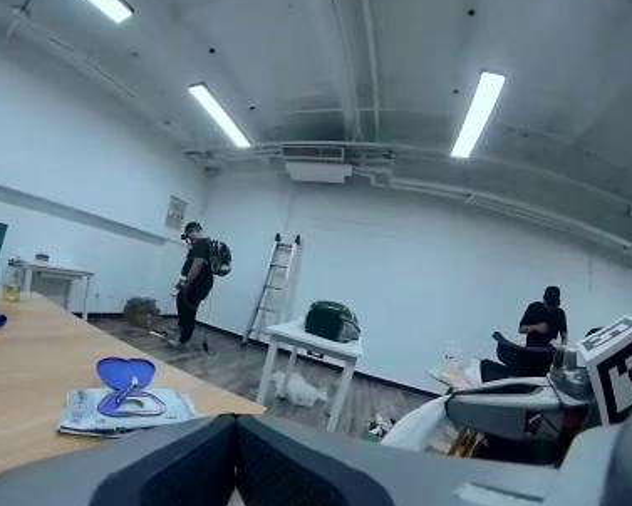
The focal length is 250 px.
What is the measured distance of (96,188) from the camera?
93.42 inches

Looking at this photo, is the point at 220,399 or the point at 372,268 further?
the point at 372,268

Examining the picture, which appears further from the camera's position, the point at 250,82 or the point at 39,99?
the point at 250,82

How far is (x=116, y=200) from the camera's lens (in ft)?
8.882

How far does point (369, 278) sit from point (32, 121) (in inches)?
182.49

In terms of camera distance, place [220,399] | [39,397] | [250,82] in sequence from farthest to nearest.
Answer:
[250,82]
[220,399]
[39,397]

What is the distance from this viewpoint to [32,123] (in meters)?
1.450

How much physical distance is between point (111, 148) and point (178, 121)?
118.7 centimetres

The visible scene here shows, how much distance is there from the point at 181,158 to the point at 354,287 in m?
3.548

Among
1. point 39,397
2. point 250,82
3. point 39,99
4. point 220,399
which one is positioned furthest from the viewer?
point 250,82

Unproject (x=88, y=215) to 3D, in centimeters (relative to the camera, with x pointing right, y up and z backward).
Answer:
(-275.9, 58.9, -233.5)

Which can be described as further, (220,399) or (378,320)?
(378,320)

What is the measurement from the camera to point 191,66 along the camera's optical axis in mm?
2438

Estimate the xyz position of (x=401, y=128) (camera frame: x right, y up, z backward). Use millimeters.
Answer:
(1261, 1746, -3602)

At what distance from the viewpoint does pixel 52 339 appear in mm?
383

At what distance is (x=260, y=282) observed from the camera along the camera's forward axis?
13.249 ft

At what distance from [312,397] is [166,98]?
413.0 cm

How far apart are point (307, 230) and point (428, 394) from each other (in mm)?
2986

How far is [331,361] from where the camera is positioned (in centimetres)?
360.3

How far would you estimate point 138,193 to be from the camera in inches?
120.76

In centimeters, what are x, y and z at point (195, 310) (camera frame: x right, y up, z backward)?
(-137.3, -66.2, -264.2)

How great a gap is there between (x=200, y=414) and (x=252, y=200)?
14.418ft

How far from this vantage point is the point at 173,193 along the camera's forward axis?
3798 mm
